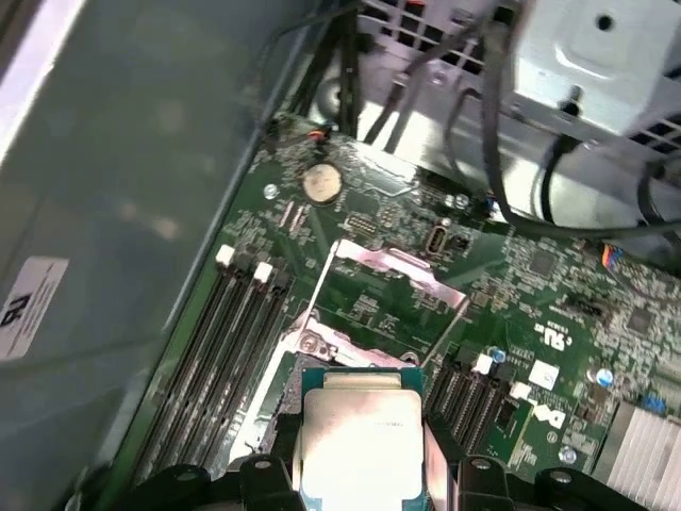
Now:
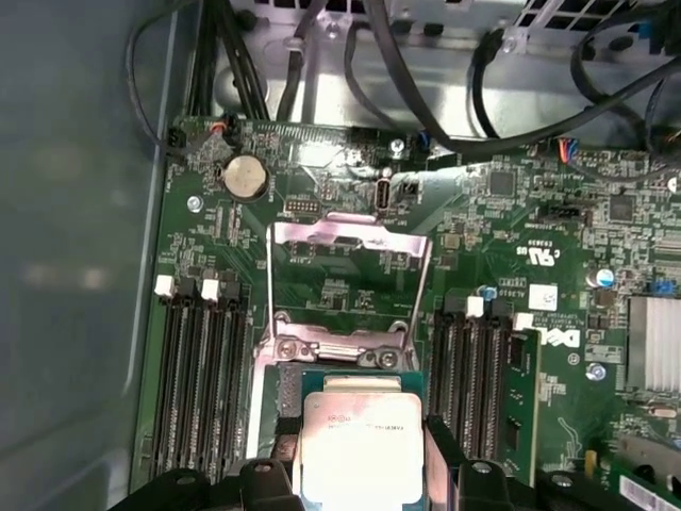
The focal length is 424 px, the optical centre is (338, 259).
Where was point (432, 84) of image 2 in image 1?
[509, 153]
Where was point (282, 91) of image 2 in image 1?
[377, 115]
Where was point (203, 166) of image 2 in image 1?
[288, 161]
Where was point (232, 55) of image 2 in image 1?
[344, 70]
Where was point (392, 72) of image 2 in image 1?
[484, 147]
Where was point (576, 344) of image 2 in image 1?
[558, 425]
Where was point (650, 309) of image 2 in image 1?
[635, 418]
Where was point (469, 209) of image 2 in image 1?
[506, 276]
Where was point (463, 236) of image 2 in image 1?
[492, 298]
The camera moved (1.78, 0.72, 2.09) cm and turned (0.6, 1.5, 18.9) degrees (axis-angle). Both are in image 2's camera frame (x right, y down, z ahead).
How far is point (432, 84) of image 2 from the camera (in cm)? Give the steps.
Match in image 1: (509, 153)
Lens distortion: small
Without the rotation = (509, 153) rotated by (-0.6, -1.5, -18.9) degrees = (454, 111)
Shift in y = 111 − 84 = 27 px
Pixels from centre = 111 − 259 = -148 px
Depth = (focal length × move down − pixels from centre × move ahead) ÷ shift = (424 × 0.72 − (-148) × 2.09) ÷ 27 = (305.28 − (-309.32)) ÷ 27 = 614.6 ÷ 27 = 22.8 cm
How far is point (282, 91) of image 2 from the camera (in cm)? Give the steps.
Match in image 1: (377, 115)
Lens distortion: small
Without the rotation = (377, 115) rotated by (-0.6, -1.5, -18.9) degrees = (318, 117)
Shift in x = 318 − 282 = 36 px
Pixels from centre = 318 − 338 = -20 px
Depth = (focal length × move right − pixels from centre × move ahead) ÷ shift = (424 × 1.78 − (-20) × 2.09) ÷ 36 = (754.72 − (-41.8)) ÷ 36 = 796.52 ÷ 36 = 22.1 cm
